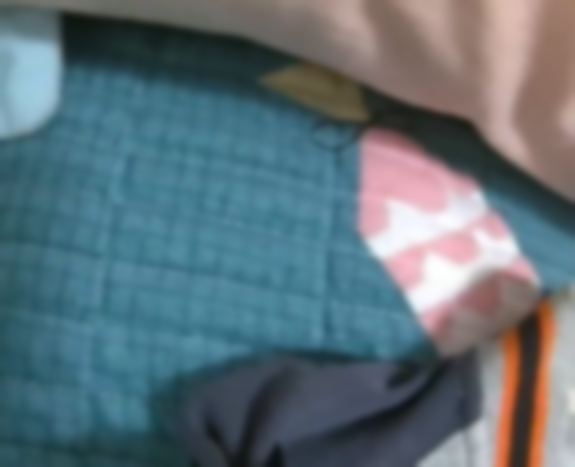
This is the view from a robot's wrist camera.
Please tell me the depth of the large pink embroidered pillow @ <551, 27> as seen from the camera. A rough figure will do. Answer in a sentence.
The distance between the lens and the large pink embroidered pillow @ <551, 27> is 0.09 m.

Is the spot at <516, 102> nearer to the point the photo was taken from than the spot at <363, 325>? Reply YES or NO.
YES

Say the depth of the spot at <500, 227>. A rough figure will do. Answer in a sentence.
The distance between the lens and the spot at <500, 227> is 0.18 m.

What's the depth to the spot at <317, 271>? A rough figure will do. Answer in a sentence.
In camera coordinates, the spot at <317, 271> has a depth of 0.14 m.

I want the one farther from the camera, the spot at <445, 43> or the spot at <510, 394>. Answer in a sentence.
In this photo, of the spot at <445, 43> and the spot at <510, 394>, the more distant one is the spot at <510, 394>.

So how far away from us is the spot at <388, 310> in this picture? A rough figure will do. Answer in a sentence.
From the look of it, the spot at <388, 310> is 0.15 m from the camera.

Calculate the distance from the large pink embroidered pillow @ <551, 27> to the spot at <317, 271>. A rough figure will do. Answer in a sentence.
The distance separating the large pink embroidered pillow @ <551, 27> and the spot at <317, 271> is roughly 0.10 m.

